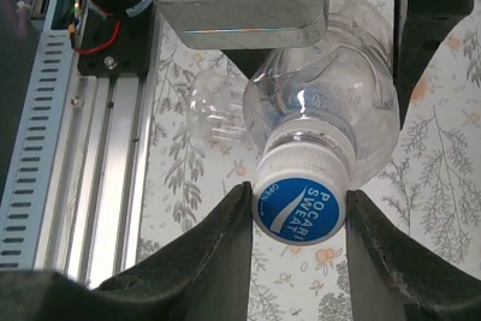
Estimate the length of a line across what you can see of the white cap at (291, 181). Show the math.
Real size ~ 2.7 cm
Opposite edges: (256, 176), (347, 190)
Size in the image = sqrt((347 - 256)**2 + (190 - 176)**2) = 92 px
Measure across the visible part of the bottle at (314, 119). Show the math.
Real size ~ 6.2 cm
Opposite edges: (247, 125), (398, 112)
Size in the image = sqrt((398 - 247)**2 + (125 - 112)**2) = 152 px
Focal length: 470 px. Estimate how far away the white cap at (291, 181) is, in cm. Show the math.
Depth = focal length * real size / size in the image = 470 * 2.7 / 92 = 13.8 cm
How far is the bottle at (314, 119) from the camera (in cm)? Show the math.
Depth = focal length * real size / size in the image = 470 * 6.2 / 152 = 19.2 cm
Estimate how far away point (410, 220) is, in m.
0.430
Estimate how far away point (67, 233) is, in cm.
42.1
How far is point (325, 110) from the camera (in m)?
0.173
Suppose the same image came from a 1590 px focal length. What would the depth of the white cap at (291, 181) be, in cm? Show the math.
Depth = focal length * real size / size in the image = 1590 * 2.7 / 92 = 46.7 cm
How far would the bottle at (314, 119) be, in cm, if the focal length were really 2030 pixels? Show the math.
Depth = focal length * real size / size in the image = 2030 * 6.2 / 152 = 82.8 cm
